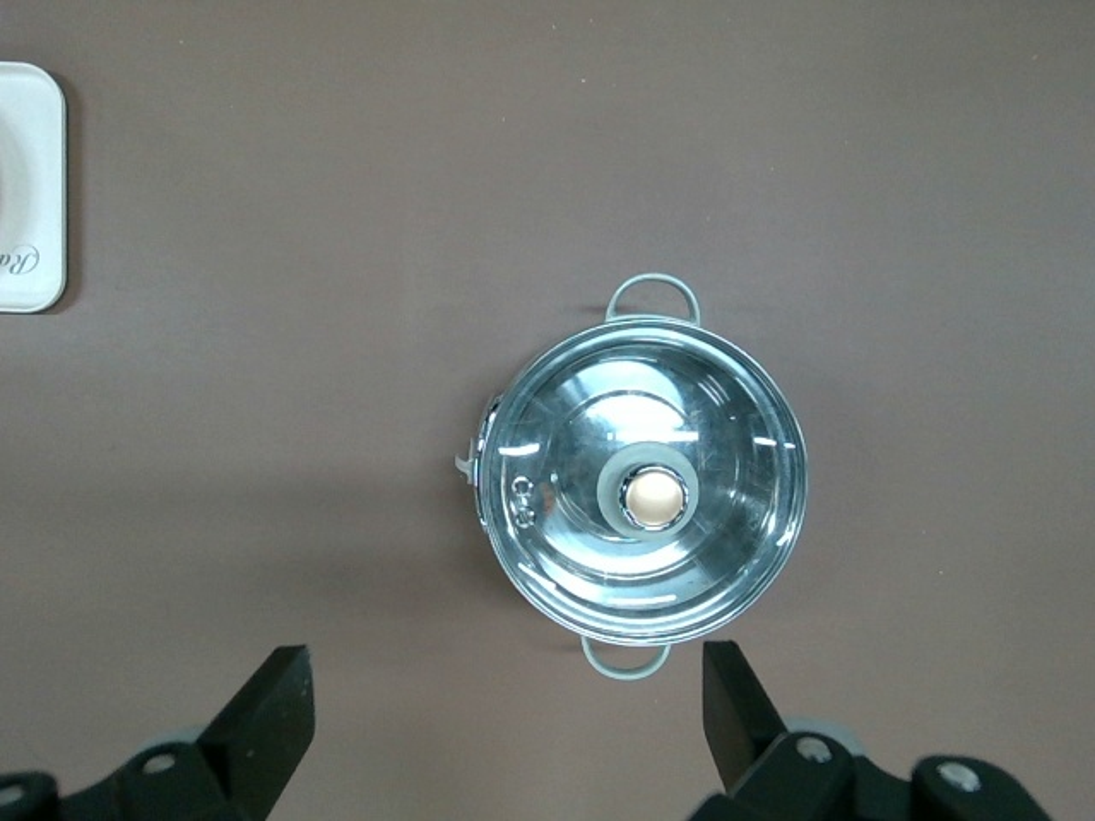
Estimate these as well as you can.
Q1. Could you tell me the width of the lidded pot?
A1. 9.3 inches

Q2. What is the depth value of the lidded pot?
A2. 16.9 inches

